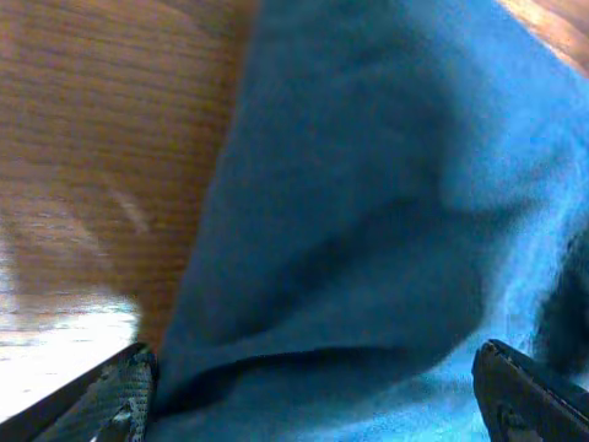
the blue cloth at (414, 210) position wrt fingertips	Right 3.4 cm; up 1.5 cm; forward 5.5 cm.
